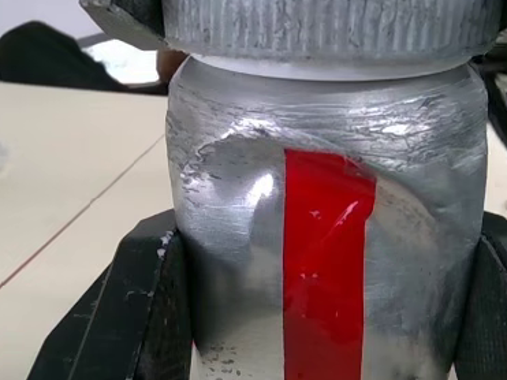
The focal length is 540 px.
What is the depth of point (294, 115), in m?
0.066
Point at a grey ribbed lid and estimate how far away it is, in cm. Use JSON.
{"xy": [345, 8], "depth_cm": 6.0}
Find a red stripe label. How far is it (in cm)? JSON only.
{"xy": [330, 196], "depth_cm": 6.9}
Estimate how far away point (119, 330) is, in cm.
6.5
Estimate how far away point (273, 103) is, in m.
0.067
